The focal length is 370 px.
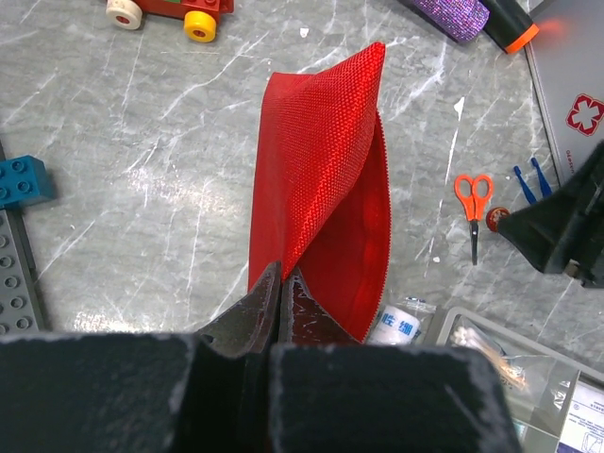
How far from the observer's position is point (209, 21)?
1.043 feet

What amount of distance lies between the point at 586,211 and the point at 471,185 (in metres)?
0.135

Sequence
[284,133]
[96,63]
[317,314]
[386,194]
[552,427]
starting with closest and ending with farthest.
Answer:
[317,314], [284,133], [386,194], [96,63], [552,427]

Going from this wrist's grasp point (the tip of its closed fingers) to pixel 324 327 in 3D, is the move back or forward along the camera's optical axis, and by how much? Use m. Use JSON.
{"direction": "back", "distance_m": 0.064}

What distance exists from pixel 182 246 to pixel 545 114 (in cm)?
40.1

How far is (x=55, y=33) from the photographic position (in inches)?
12.41

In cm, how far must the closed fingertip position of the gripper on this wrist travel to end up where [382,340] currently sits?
20.3

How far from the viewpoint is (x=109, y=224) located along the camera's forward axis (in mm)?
312

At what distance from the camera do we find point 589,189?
247 mm

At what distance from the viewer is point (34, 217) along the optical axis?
0.301 m

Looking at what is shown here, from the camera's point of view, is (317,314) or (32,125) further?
(32,125)

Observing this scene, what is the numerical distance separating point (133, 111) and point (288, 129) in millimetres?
239

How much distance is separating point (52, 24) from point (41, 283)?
0.729 ft

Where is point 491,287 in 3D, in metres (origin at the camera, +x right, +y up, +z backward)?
(0.194, -0.060, -0.374)

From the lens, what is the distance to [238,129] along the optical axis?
338 millimetres

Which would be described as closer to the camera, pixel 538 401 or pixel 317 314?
pixel 317 314

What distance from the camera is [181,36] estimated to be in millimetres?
335

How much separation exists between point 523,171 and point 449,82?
0.123m

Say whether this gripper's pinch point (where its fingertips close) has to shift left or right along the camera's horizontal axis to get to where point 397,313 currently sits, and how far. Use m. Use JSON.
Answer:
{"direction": "right", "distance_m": 0.092}

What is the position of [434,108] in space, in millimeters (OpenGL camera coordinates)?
(138, 124, -378)

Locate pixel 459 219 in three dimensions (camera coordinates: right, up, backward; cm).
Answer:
(16.1, 1.0, -37.3)

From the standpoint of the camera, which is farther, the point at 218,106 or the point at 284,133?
the point at 218,106

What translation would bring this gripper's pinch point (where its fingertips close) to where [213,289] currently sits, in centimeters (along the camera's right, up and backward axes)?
(-7.0, -3.5, -17.4)

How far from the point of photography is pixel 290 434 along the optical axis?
0.096 feet

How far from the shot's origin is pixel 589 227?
0.854ft

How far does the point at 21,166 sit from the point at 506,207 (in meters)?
0.440

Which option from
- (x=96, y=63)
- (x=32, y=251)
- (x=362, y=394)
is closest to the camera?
(x=362, y=394)
